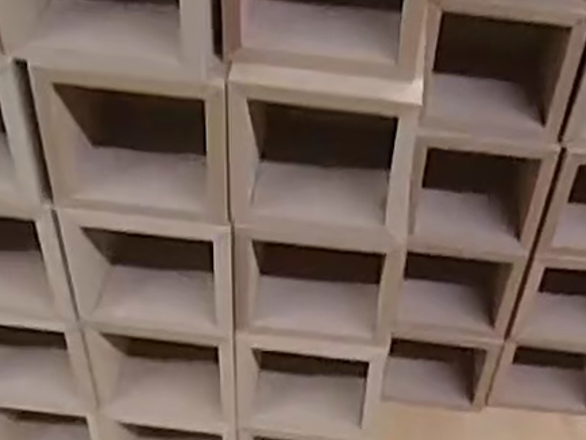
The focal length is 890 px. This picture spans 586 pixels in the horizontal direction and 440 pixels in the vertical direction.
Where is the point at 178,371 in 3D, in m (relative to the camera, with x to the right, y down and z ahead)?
(-0.052, 0.070, 0.421)

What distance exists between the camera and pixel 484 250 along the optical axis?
0.397 meters

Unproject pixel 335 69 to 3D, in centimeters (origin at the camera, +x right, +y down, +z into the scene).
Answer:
(1.4, -4.8, 28.1)

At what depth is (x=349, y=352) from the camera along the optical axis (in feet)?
1.182

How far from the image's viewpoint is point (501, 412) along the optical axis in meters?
0.472

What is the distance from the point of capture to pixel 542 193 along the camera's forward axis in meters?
0.372

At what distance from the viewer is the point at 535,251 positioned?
39.4 cm

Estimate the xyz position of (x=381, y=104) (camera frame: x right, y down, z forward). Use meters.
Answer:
(0.028, -0.036, 0.277)

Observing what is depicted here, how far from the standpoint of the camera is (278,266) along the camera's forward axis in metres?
0.377

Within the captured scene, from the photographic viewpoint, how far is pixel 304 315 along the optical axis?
0.367 meters

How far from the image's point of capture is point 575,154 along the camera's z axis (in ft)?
1.161

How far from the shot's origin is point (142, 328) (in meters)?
0.372
